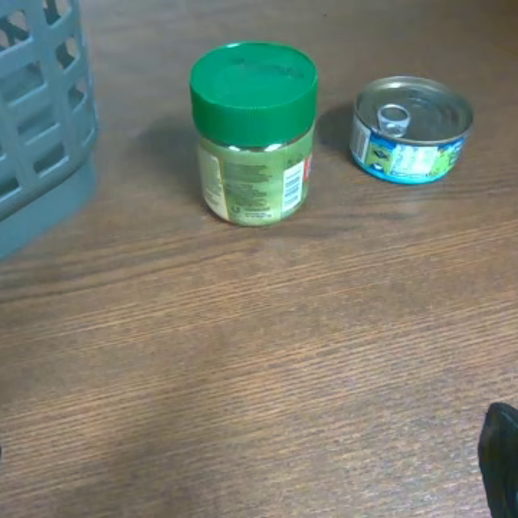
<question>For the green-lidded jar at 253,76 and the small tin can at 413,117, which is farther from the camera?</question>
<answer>the small tin can</answer>
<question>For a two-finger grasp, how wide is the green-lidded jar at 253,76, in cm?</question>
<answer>6 centimeters</answer>
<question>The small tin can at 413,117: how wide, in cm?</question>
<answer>7 centimeters</answer>
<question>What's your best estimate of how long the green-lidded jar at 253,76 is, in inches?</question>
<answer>4 inches</answer>
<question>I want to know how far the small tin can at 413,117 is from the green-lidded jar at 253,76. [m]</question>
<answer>0.12 meters</answer>
